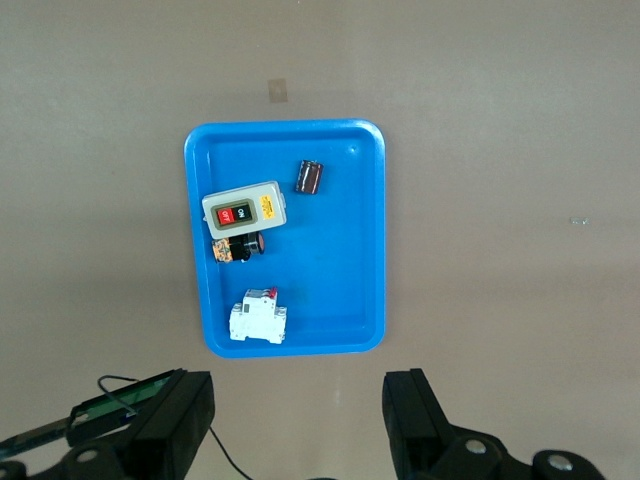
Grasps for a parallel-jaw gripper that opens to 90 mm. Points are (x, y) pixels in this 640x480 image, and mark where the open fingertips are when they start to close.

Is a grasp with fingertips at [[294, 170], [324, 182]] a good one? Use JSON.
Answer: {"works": true}

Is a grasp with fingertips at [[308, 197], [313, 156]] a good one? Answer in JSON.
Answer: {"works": true}

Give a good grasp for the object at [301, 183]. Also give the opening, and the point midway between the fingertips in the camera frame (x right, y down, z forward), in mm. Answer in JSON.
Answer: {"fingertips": [[291, 172], [327, 180]], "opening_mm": 50, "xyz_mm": [-19, -93, 536]}

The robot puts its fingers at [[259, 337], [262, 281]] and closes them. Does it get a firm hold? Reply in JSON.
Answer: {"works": true}

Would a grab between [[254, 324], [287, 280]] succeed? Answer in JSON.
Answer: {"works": false, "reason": "finger_hits_object"}

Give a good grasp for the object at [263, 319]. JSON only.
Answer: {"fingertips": [[229, 308], [290, 312]]}

